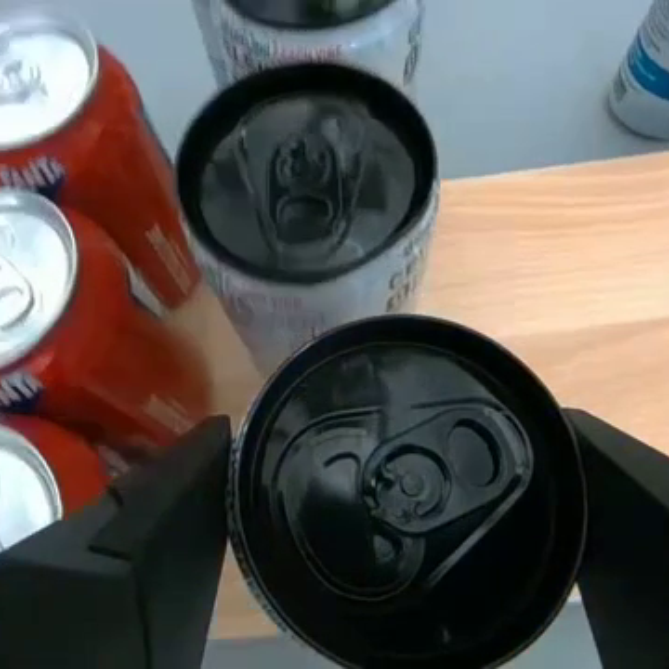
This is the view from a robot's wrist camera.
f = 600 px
you're the gripper. is the silver-grey can at (363, 34) less than 20 cm from your fingertips?
Answer: yes
I'd like the distance from the camera to the dark-topped can at (407, 508). Give it in cm. Round it.
Answer: Along the camera's viewing axis, the dark-topped can at (407, 508) is 10 cm out.
